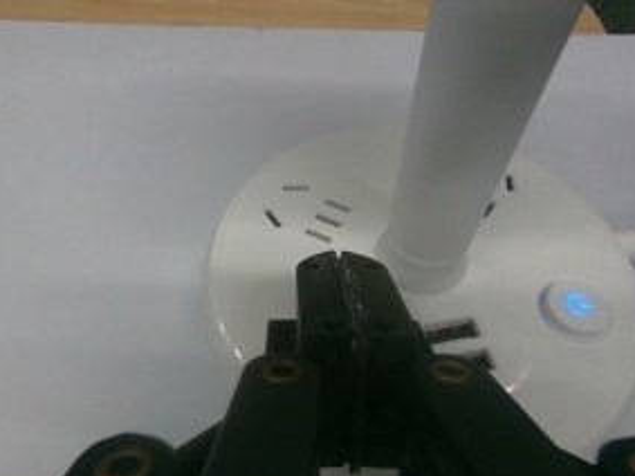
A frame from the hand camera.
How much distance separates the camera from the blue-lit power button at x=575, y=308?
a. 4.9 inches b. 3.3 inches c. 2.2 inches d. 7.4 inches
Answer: a
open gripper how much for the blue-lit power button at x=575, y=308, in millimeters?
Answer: 18 millimeters
